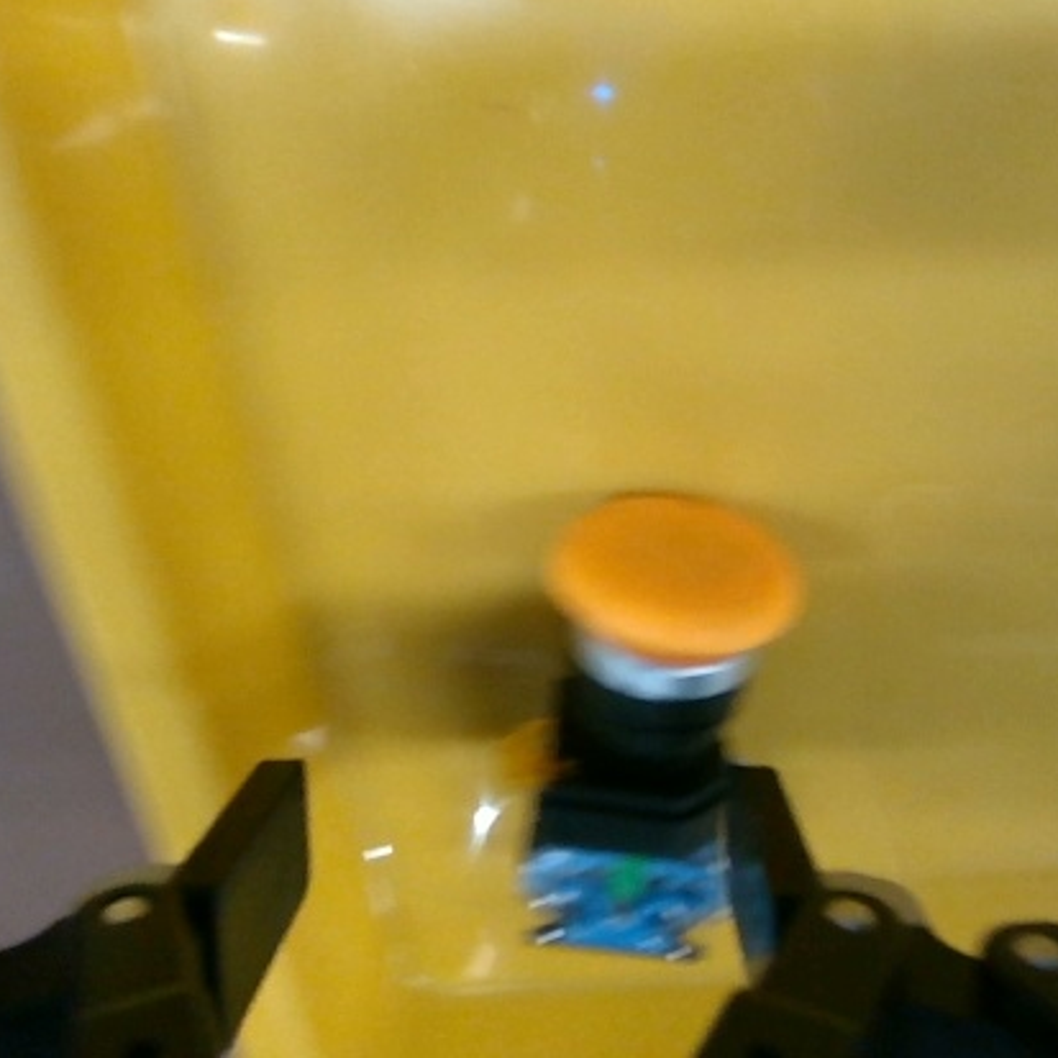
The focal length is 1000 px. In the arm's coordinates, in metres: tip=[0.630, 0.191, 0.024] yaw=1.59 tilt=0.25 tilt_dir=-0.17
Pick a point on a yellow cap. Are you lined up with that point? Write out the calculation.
Yellow cap: pixel (672, 577)
Going straight down, the gripper lands at: (527, 796)
Gap right in the picture ≈ 0.024 m
Gap up in the picture ≈ 0.042 m
Picture right, in the arm's axes = (cos(yaw), sin(yaw)) = (cos(1.59), sin(1.59)) = (-0.019, 1.000)
Picture up, in the arm's axes = (-sin(yaw), cos(yaw)) = (-1.000, -0.019)
Move = gap right × picture right + gap up × picture up = 0.024 × (-0.019, 1.000) + 0.042 × (-1.000, -0.019) = (-0.042, 0.023) m
New position = tip + move = (0.630, 0.191) + (-0.042, 0.023) = (0.588, 0.214) m
Length of the move = √((-0.042)² + 0.023²) = 0.048 m
Lined up (within 0.02 m)? 0.048 ≥ 0.02, so no
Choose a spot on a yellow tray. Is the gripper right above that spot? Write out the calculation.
Yellow tray: pixel (393, 198)
Going straight down, the gripper lands at: (527, 796)
Gap right in the picture ≈ -0.019 m
Gap up in the picture ≈ 0.096 m
Picture right, in the arm's axes = (cos(yaw), sin(yaw)) = (cos(1.59), sin(1.59)) = (-0.019, 1.000)
Picture up, in the arm's axes = (-sin(yaw), cos(yaw)) = (-1.000, -0.019)
Move = gap right × picture right + gap up × picture up = -0.019 × (-0.019, 1.000) + 0.096 × (-1.000, -0.019) = (-0.096, -0.021) m
New position = tip + move = (0.630, 0.191) + (-0.096, -0.021) = (0.534, 0.170) m
Length of the move = √((-0.096)² + (-0.021)²) = 0.098 m
Lined up (within 0.02 m)? 0.098 ≥ 0.02, so no
